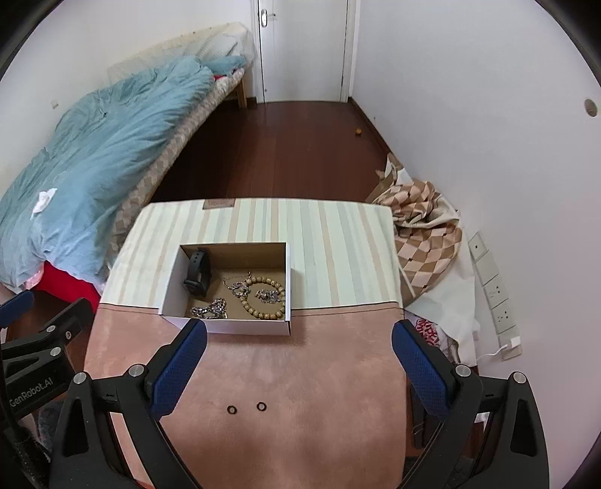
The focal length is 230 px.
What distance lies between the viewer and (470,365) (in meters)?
0.53

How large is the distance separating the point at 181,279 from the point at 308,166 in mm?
1166

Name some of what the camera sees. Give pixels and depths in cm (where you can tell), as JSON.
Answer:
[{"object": "black watch", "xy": [197, 276], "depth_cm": 32.5}, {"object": "open cardboard box", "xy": [285, 278]}, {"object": "wooden bead bracelet", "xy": [265, 301]}, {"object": "tabletop", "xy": [262, 375], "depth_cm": 29.7}, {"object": "silver chain", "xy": [210, 311]}]

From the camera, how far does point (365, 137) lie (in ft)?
5.14

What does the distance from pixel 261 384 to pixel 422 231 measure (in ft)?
2.38

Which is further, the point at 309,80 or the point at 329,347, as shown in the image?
the point at 309,80

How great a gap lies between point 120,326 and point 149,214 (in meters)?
0.28

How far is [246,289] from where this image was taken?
366 millimetres

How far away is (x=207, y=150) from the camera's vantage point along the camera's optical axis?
146.1 centimetres

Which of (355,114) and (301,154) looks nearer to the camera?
(301,154)

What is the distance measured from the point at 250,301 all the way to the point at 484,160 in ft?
2.72

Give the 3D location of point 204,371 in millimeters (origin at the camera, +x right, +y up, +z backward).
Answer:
(-141, -172, -295)

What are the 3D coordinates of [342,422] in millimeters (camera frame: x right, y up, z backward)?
(61, -231, -257)

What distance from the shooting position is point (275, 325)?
28.6cm

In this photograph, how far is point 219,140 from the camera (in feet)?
5.06

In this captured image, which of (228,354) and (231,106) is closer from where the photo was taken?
(228,354)

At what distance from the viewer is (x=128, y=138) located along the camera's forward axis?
1.647 feet

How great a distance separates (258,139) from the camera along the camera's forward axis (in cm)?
152.3
